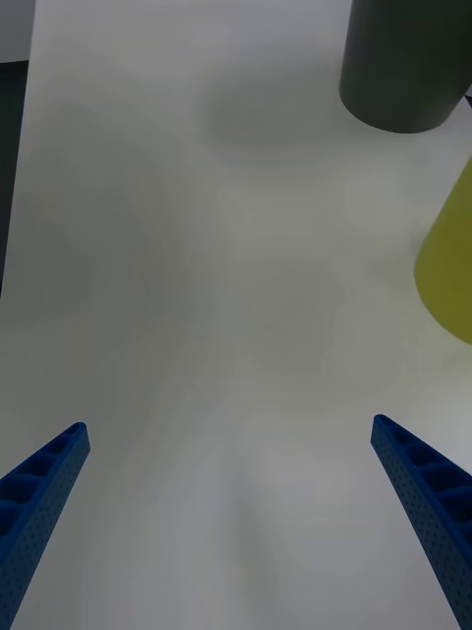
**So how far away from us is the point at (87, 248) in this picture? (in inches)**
15.7 inches

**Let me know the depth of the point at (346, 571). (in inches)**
11.6 inches

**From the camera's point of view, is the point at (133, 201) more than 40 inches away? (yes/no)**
No

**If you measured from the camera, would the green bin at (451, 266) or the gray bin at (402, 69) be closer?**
The green bin

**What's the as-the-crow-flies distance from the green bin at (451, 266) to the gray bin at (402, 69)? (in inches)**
9.8 inches

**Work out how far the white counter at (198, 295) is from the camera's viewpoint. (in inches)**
15.2 inches

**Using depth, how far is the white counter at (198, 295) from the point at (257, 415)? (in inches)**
5.1 inches

